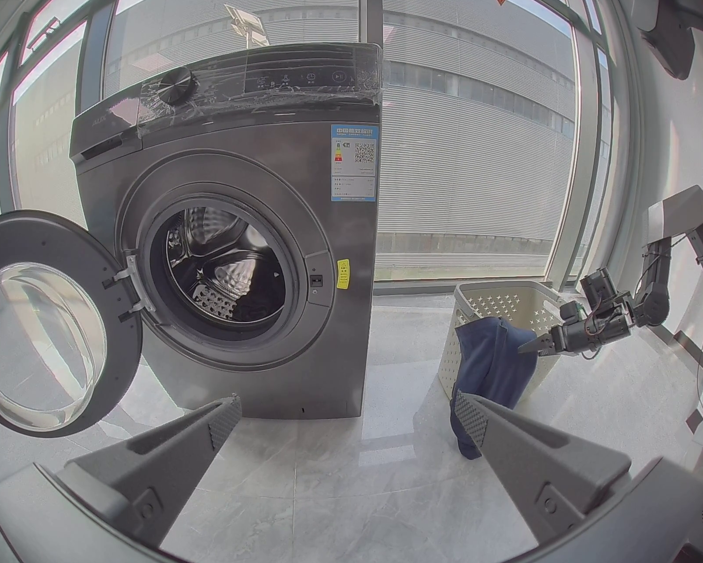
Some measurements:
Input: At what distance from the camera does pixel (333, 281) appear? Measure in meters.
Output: 0.392m.
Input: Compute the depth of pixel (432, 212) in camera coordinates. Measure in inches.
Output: 45.7in.
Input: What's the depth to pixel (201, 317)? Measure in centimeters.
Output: 46.8cm.
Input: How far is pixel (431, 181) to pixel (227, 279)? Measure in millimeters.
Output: 1043mm.
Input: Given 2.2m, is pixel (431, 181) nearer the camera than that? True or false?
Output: True.
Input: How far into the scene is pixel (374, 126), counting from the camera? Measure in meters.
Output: 0.281m.
